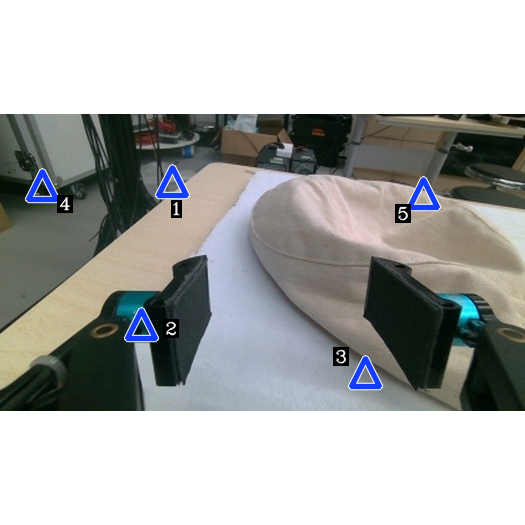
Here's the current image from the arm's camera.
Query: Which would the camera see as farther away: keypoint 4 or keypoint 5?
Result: keypoint 4
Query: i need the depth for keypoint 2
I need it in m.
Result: 0.075
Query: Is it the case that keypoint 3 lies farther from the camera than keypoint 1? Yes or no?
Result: No.
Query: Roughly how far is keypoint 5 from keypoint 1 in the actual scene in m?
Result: 2.036
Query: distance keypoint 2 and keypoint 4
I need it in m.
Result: 1.973
